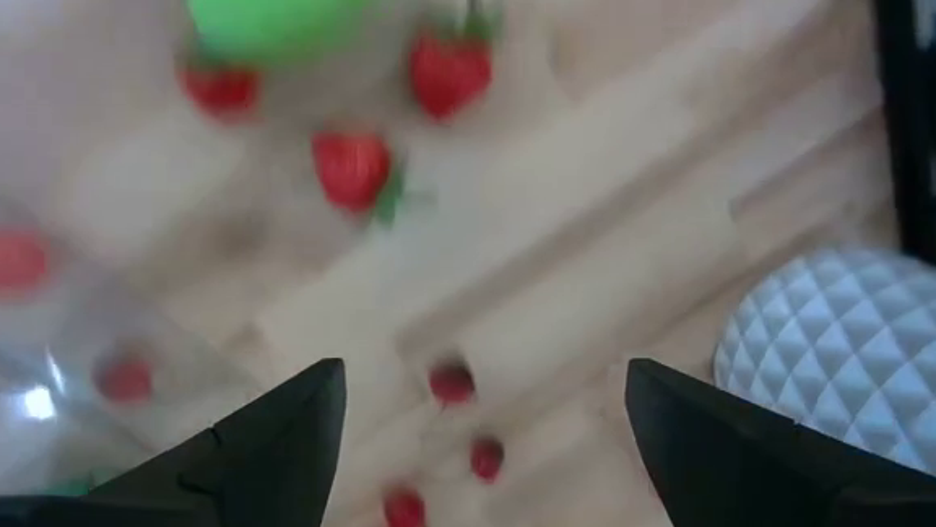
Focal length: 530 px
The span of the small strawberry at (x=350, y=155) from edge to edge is 2.8 centimeters.
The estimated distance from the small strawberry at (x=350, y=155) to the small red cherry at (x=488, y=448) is 17.8 centimeters.
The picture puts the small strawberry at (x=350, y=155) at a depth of 20.1 centimeters.
